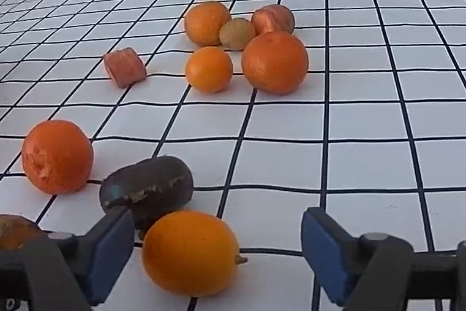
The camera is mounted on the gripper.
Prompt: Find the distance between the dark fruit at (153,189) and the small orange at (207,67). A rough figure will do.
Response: 122 mm.

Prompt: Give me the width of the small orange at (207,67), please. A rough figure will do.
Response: 31 mm.

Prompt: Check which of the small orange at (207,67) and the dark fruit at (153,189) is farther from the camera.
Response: The small orange.

